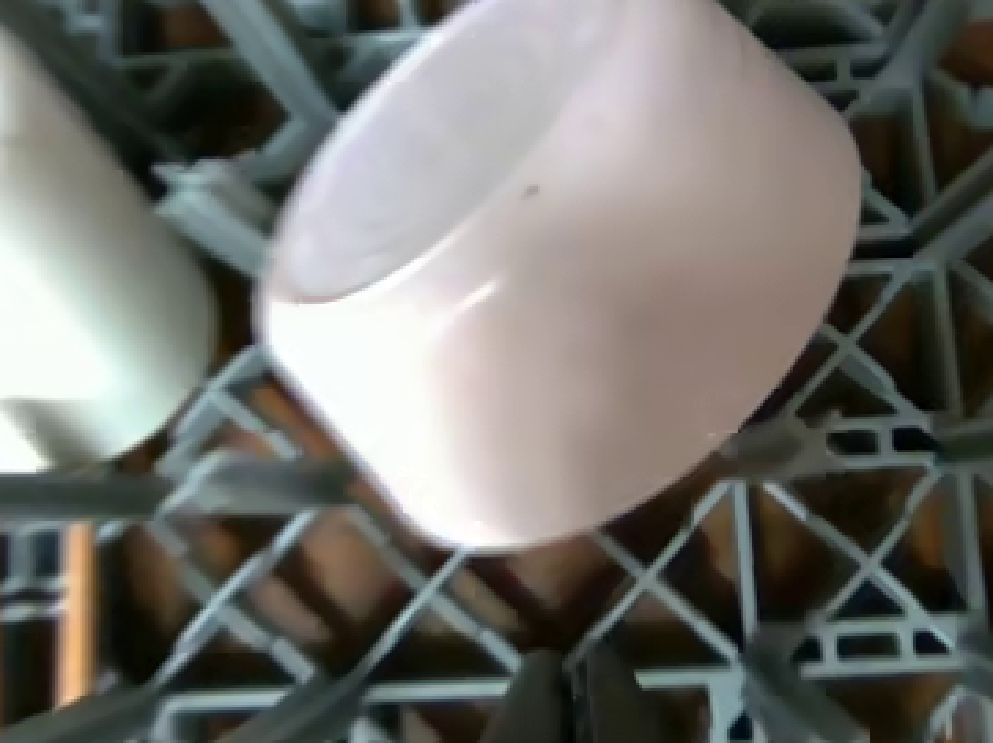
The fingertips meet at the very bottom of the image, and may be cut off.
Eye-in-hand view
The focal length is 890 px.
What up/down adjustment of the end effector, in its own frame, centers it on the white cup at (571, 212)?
up by 1.7 inches

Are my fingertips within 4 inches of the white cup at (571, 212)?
yes

